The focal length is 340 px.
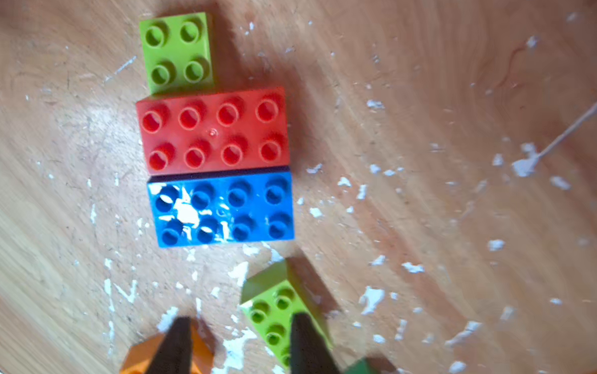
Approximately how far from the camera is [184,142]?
0.140m

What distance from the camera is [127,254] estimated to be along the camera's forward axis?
0.200 meters

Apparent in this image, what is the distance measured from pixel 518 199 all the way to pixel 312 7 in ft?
0.477

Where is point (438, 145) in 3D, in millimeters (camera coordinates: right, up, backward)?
(71, 22, -191)

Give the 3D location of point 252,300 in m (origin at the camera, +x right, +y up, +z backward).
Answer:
(-0.027, -0.057, -0.194)

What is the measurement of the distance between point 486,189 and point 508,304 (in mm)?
70

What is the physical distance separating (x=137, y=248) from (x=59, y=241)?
0.050 meters

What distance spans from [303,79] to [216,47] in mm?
47

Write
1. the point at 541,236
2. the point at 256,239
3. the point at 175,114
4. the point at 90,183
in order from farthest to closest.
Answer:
the point at 541,236 > the point at 90,183 > the point at 256,239 > the point at 175,114

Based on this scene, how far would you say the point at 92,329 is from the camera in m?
0.218

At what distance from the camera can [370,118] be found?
0.598 feet

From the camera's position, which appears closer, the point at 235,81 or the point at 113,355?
the point at 235,81

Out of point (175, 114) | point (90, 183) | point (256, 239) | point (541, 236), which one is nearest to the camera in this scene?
point (175, 114)

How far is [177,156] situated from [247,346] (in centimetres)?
13.9

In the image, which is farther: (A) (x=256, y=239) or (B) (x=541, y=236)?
(B) (x=541, y=236)

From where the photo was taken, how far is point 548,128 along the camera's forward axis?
0.192 m

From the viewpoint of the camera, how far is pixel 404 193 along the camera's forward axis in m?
0.199

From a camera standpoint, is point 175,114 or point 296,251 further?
point 296,251

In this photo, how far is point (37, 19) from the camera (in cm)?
14.9

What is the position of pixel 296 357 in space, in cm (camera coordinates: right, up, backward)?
(-0.2, -4.2, -10.0)

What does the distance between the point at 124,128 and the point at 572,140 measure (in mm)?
233

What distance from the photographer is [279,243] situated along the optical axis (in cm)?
20.5

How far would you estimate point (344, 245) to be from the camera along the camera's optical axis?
0.208 metres
